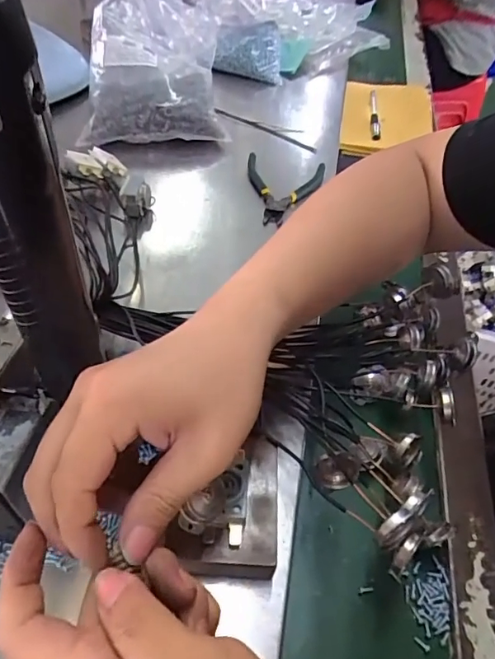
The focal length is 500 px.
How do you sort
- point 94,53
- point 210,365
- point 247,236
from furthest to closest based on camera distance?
point 94,53, point 247,236, point 210,365

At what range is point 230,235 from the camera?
519mm

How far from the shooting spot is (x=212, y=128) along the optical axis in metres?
0.604

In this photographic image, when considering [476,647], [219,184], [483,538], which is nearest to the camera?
[476,647]

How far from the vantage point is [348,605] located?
1.011ft

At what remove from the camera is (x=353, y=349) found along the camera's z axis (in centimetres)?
39.0

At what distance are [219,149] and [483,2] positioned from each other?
117.8cm

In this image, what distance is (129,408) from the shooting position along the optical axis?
208 mm

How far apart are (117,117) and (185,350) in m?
0.463

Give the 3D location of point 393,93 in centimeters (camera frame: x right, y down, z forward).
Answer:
(23.5, -38.1, 80.2)

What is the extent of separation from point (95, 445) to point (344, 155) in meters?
0.566

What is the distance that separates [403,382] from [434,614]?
0.152m

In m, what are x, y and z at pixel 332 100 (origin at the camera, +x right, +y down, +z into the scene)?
(0.142, -0.382, 0.830)

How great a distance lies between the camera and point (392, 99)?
2.553 feet

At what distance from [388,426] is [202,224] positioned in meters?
0.275

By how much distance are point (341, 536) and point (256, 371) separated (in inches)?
6.21

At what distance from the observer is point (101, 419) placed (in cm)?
20.6

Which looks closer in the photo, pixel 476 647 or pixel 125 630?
pixel 125 630

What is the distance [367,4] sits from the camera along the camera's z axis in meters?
0.939

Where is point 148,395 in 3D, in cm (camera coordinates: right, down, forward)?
(-4.2, 2.8, 21.1)

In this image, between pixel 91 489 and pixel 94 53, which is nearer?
pixel 91 489

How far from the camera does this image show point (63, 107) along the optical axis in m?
0.673
